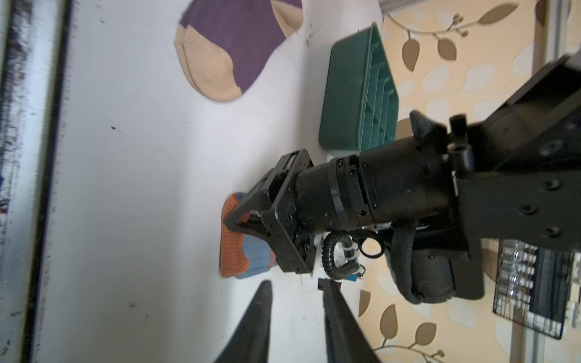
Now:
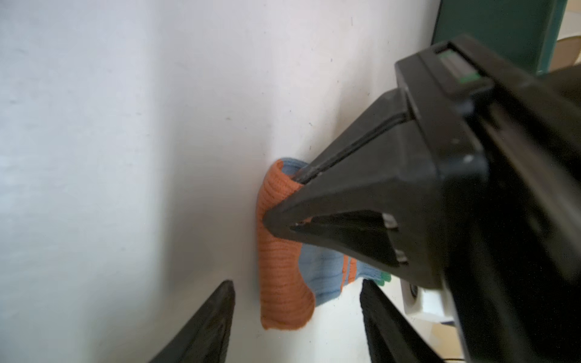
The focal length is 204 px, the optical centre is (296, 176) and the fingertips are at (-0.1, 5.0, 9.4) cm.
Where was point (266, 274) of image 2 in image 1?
[224, 247]
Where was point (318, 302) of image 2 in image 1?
[255, 268]
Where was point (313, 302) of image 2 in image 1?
[247, 263]
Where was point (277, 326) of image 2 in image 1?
[227, 272]
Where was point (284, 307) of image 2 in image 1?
[231, 262]
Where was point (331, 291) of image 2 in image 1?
[264, 264]
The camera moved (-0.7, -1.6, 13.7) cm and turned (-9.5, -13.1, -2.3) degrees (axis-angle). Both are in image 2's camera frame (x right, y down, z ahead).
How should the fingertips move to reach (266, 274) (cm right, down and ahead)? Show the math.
In image 1: (224, 247)
Lens distortion: small
Corrected for the turn = (224, 247) rotated by (9.5, 13.1, 2.3) degrees = (273, 206)
Shift in y = 206 - 274 = -68 px
Pixels from centre = 206 - 176 = 30 px
Depth = (focal length * move down - pixels from centre * move ahead) / shift = (204 * (-1.6) - 30 * 13.7) / (-68) = (-326.4 - 411) / (-68) = -737.4 / (-68) = 10.8 cm
Right of the camera ≈ -1.6 cm
Down from the camera ≈ 4.9 cm
From the fingertips = (right, down, depth) - fingertips = (-1.6, 4.9, 10.8) - (-0.1, 5.0, 9.4) = (-1.5, -0.1, 1.4) cm
Between the fingers? maybe
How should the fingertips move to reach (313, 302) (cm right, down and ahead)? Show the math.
In image 1: (247, 263)
Lens distortion: small
Corrected for the turn = (247, 263) rotated by (9.5, 13.1, 2.3) degrees = (293, 222)
Shift in y = 222 - 302 = -80 px
Pixels from centre = 222 - 176 = 46 px
Depth = (focal length * move down - pixels from centre * move ahead) / shift = (204 * (-1.6) - 46 * 13.7) / (-80) = (-326.4 - 630.2) / (-80) = -956.6 / (-80) = 12.0 cm
Right of the camera ≈ 1.0 cm
Down from the camera ≈ 7.0 cm
From the fingertips = (right, down, depth) - fingertips = (1.0, 7.0, 12.0) - (-0.1, 5.0, 9.4) = (1.1, 2.0, 2.6) cm
Between the fingers? no
